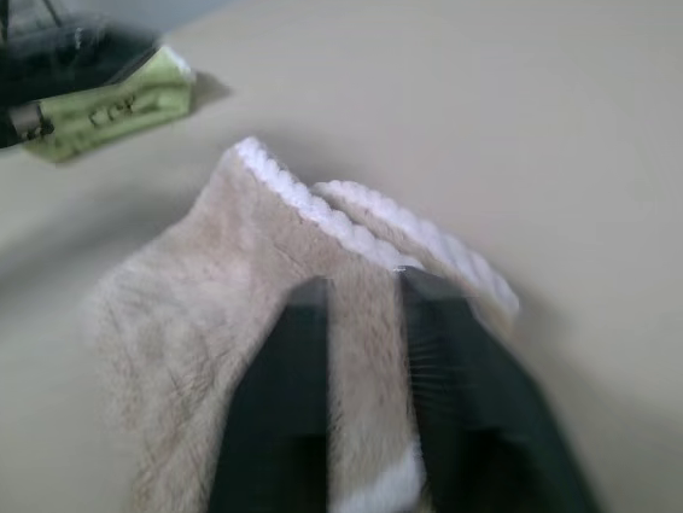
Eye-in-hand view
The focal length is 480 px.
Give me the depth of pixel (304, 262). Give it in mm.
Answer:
Close to 176 mm.
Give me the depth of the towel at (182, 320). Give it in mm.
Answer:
Close to 192 mm.
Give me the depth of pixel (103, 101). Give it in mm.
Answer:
Close to 408 mm.
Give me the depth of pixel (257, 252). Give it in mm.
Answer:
Close to 193 mm.
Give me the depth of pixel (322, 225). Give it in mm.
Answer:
Close to 184 mm.
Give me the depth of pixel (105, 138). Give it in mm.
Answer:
Close to 425 mm.
